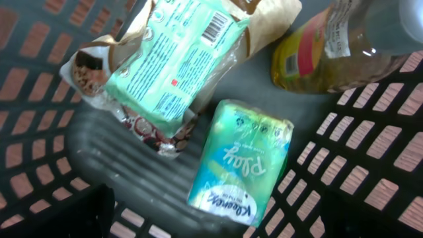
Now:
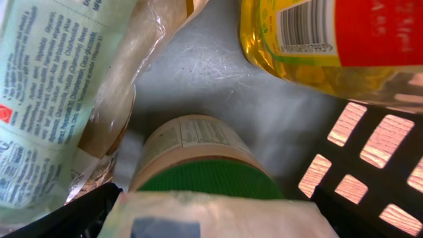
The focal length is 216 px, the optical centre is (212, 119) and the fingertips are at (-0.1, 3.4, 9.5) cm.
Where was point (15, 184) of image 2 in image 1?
[170, 110]
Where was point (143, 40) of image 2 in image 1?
[227, 64]
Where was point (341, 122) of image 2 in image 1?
[323, 124]
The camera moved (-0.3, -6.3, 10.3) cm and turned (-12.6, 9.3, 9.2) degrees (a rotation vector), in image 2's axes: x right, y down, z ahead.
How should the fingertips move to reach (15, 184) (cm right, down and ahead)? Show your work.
Match in image 1: (170, 110)
Lens distortion: small
With the camera's turn undone = (170, 110) rotated by (12.6, -9.3, -9.2) degrees = (125, 70)
Parallax in y = 70 - 184 = -114 px
Pixels from centre = 70 - 119 = -49 px
Depth = (focal length · move down - pixels from centre · move ahead) / parallax = (216 · (-6.3) - (-49) · 10.3) / (-114) = (-1360.8 - (-504.7)) / (-114) = -856.1 / (-114) = 7.5 cm
Right of the camera = (x - centre x) · depth / focal length = (15 - 212) · 7.5 / 216 = -6.8 cm
Down from the camera = (y - centre y) · depth / focal length = (184 - 119) · 7.5 / 216 = 2.3 cm
Offset = (right, down, depth) - fingertips = (-6.8, 2.3, 7.5) - (-0.1, 3.4, 9.5) = (-6.7, -1.1, -2.0) cm
Is that point where the fingertips would close? no
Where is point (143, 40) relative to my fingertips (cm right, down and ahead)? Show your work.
Match in image 1: (227, 64)
Lens distortion: small
With the camera's turn undone = (227, 64) rotated by (12.6, -9.3, -9.2) degrees = (178, 10)
Parallax in x = 178 - 143 = 35 px
Pixels from centre = 178 - 212 = -34 px
Depth = (focal length · move right - pixels from centre · move ahead) / parallax = (216 · (-0.3) - (-34) · 10.3) / 35 = (-64.8 - (-350.2)) / 35 = 285.4 / 35 = 8.2 cm
Right of the camera = (x - centre x) · depth / focal length = (143 - 212) · 8.2 / 216 = -2.6 cm
Down from the camera = (y - centre y) · depth / focal length = (40 - 119) · 8.2 / 216 = -3.0 cm
Offset = (right, down, depth) - fingertips = (-2.6, -3.0, 8.2) - (-0.1, 3.4, 9.5) = (-2.5, -6.4, -1.3) cm
Is that point where the fingertips would close? no
